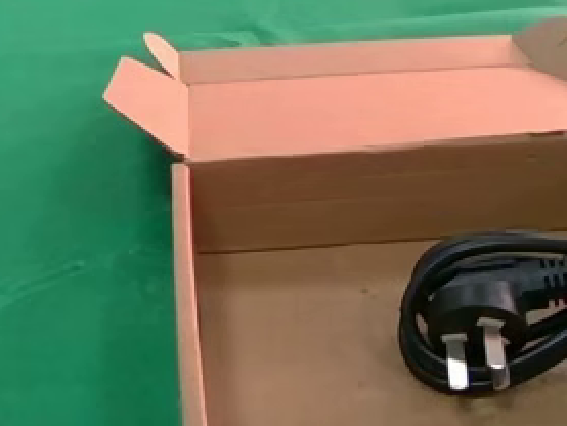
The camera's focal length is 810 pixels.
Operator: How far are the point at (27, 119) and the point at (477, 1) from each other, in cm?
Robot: 37.2
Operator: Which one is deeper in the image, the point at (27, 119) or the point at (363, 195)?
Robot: point at (27, 119)
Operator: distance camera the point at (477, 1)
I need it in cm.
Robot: 65.3
